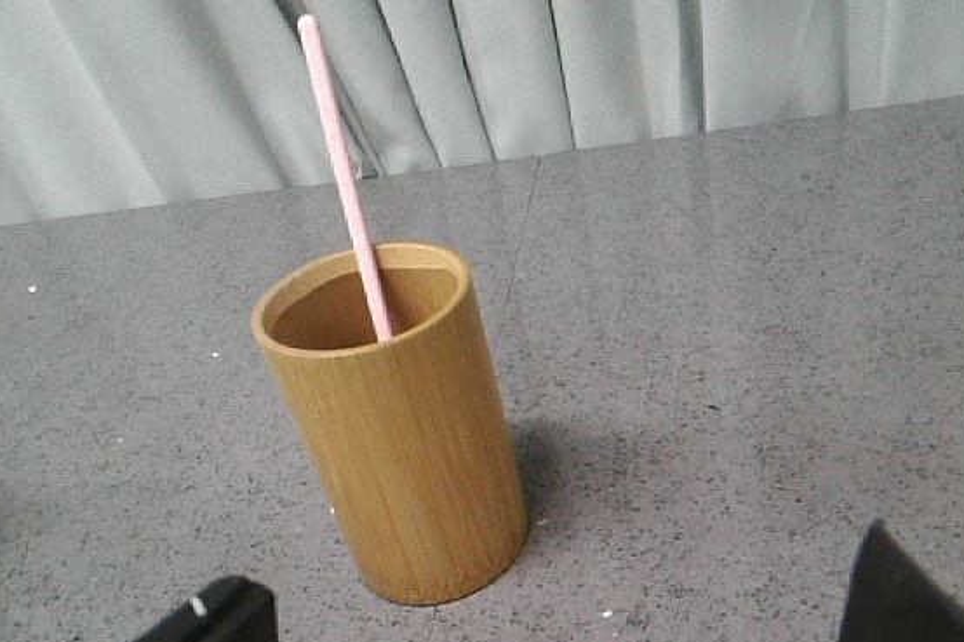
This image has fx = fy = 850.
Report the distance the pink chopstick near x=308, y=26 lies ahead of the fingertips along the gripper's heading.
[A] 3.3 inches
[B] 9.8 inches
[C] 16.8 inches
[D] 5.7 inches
[B] 9.8 inches
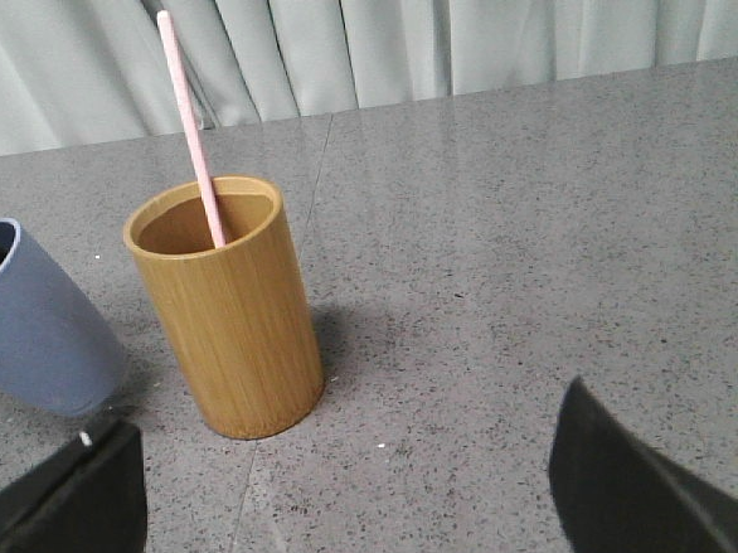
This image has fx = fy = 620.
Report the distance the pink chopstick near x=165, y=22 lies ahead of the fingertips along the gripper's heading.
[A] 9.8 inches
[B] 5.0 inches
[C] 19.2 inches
[A] 9.8 inches
